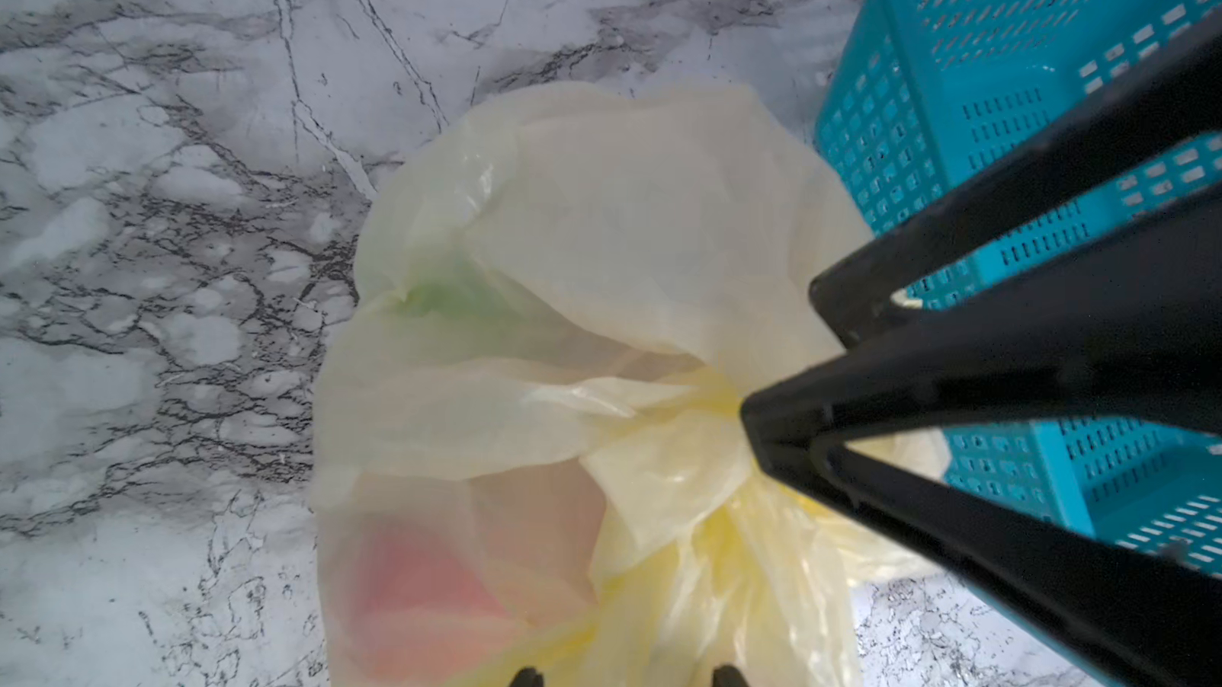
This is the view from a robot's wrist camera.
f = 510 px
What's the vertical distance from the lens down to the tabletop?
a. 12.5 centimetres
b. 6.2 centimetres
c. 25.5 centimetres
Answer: c
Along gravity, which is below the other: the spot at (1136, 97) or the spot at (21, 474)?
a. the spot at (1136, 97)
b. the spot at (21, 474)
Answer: b
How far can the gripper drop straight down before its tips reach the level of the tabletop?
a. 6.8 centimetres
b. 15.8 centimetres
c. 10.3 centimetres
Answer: b
